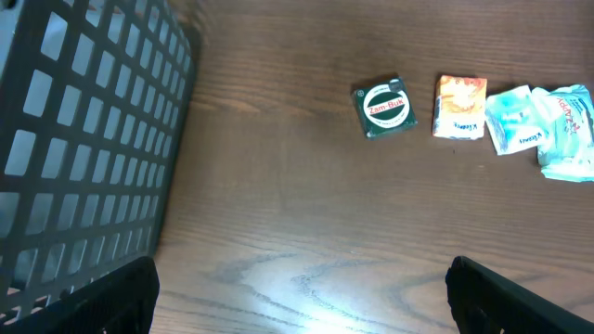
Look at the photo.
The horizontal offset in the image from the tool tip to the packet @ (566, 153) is 30.6 cm to the right.
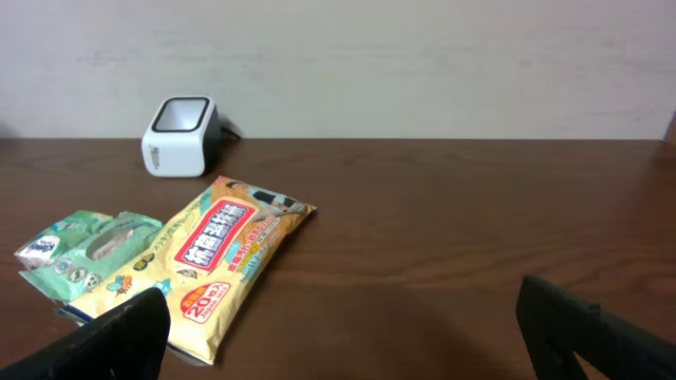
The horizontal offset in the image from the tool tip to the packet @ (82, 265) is 22.4 cm to the left.
